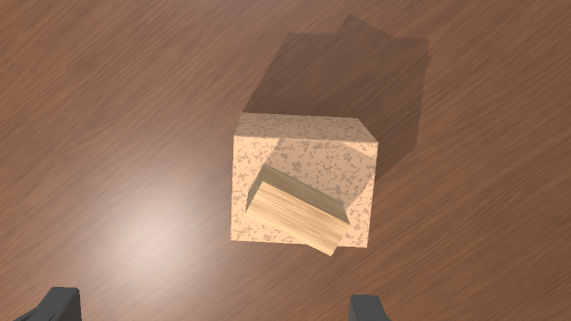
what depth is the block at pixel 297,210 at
Around 13.0 inches.
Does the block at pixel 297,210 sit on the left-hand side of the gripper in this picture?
No
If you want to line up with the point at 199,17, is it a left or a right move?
My answer: left.
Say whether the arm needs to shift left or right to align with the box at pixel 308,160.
Easy: right.
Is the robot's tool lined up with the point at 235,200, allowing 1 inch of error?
No
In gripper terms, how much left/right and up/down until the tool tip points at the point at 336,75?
The move is 3.3 inches right and 0.5 inches up.
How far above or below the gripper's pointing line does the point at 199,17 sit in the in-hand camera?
Looks like 2.7 inches up.
